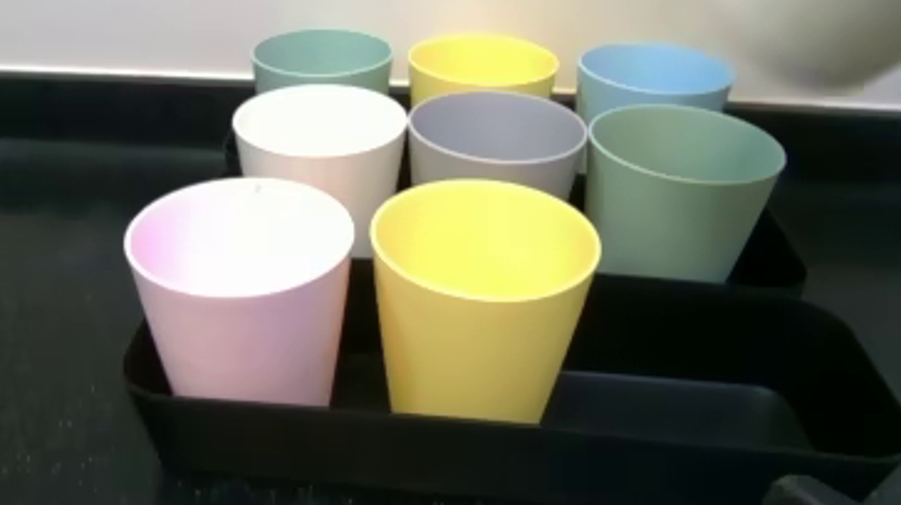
Q1. Tell me if the pink cup located at [236, 243] would slide into a 11 cm opening without touching the sides. Write 1 for yes and 0 for no.
A1. 1

Q2. Estimate the real-world distance between the black tray located at [721, 397] and the pink cup located at [236, 243]. [cm] Digits only.
A2. 22.4

